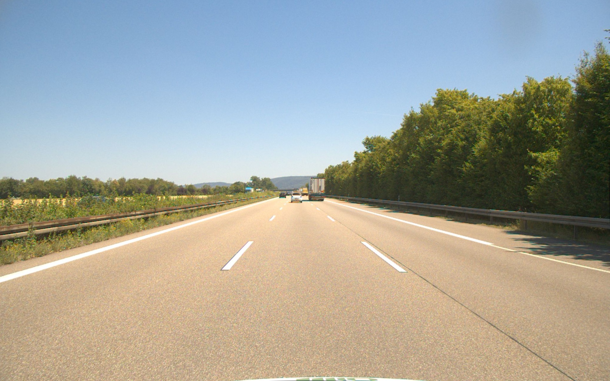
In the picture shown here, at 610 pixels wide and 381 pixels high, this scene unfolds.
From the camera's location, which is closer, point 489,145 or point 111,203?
point 111,203

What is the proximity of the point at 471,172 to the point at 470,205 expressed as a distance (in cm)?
206

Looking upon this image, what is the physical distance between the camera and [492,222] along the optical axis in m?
26.2

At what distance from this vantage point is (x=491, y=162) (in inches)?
1166

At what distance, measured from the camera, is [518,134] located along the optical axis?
26.5 metres

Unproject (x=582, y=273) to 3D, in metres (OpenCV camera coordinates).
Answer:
(5.29, 1.59, 9.95)

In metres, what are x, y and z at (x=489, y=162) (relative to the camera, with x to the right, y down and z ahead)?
(10.35, -1.37, 29.56)

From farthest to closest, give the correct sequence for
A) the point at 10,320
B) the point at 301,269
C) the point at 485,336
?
the point at 301,269 > the point at 10,320 > the point at 485,336

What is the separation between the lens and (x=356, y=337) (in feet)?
17.8

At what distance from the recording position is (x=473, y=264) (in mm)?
10995

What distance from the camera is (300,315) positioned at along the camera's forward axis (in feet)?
20.9

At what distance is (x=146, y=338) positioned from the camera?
17.4ft

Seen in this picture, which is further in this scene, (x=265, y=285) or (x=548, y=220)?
(x=548, y=220)

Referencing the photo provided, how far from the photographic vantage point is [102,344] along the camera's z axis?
5.10 m

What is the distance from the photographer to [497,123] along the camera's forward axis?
29428 mm

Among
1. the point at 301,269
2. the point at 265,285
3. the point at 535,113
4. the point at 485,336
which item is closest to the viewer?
the point at 485,336

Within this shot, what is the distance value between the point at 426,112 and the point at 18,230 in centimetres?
4197

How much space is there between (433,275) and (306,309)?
362cm

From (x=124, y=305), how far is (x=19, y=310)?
49.8 inches

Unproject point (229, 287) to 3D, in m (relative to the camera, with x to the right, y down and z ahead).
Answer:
(-1.28, 1.51, 8.16)

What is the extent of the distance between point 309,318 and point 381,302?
133cm

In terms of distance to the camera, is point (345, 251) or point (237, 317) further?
point (345, 251)

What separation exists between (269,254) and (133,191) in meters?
15.8
